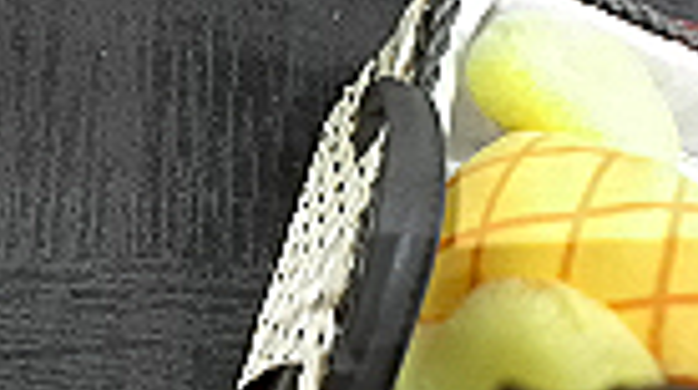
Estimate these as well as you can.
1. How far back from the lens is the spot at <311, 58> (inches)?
About 13.5 inches.
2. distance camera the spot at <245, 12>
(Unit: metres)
Its depth is about 0.332 metres.
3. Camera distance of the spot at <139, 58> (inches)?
Depth: 11.8 inches.
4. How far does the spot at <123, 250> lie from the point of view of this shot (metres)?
I'd estimate 0.272 metres.
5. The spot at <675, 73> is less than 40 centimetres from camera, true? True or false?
True
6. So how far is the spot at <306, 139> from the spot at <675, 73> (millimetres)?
Roughly 220 millimetres.
